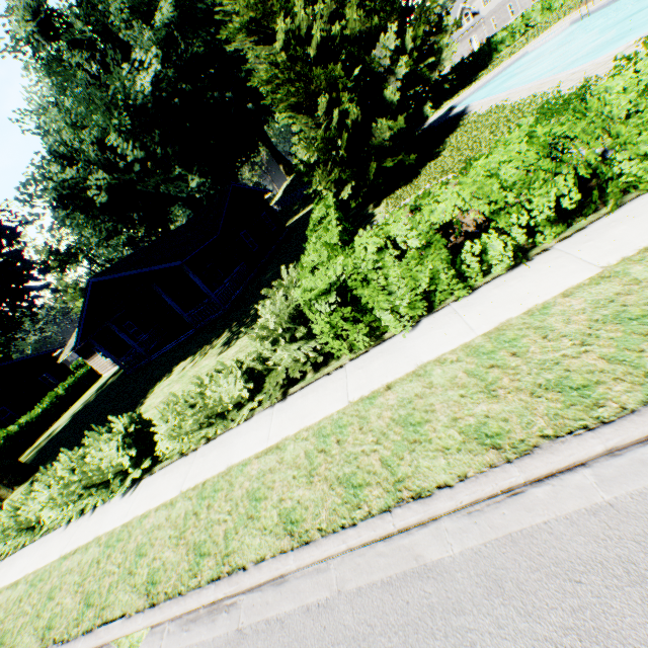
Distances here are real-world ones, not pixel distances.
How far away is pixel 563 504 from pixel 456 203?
4.10m

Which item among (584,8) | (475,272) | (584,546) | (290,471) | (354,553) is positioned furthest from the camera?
(584,8)

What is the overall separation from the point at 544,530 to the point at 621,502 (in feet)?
2.00

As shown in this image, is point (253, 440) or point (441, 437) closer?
point (441, 437)

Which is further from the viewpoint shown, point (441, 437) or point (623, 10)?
point (623, 10)

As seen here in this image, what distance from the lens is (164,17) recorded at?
23625mm

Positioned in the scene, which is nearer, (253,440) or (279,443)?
(279,443)

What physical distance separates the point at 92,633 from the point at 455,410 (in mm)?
6294

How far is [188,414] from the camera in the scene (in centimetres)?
771

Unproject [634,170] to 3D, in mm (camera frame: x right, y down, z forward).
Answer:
(4449, -2199, 4645)

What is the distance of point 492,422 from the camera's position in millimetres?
3562

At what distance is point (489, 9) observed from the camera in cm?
4775

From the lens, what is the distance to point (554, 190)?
4844 millimetres

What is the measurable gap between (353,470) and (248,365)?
13.0 ft

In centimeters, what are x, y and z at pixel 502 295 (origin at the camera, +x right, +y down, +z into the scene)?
(280, -45, 508)

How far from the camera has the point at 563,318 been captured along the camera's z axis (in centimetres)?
404

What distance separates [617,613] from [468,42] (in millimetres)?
71139

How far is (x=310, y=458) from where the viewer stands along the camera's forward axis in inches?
193

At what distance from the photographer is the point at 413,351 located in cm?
535

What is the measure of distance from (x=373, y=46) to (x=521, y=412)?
3751 centimetres

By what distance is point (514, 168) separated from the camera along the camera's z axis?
208 inches

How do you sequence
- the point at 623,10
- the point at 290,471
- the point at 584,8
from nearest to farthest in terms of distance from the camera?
the point at 290,471 → the point at 623,10 → the point at 584,8

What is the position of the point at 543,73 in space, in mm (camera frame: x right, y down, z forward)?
(16385, -18732, 24219)
